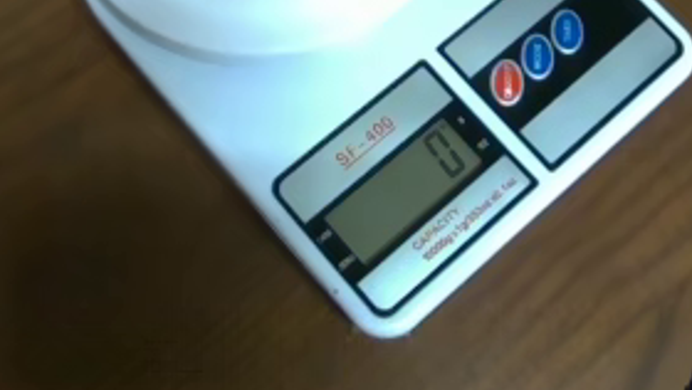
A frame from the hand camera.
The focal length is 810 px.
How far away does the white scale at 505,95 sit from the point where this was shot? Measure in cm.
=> ~26.8 cm
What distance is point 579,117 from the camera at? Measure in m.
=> ~0.268 m
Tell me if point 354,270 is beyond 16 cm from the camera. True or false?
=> true
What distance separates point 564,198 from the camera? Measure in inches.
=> ~10.9 in
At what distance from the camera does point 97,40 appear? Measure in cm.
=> ~29.5 cm
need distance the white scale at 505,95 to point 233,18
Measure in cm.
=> ~9.3 cm
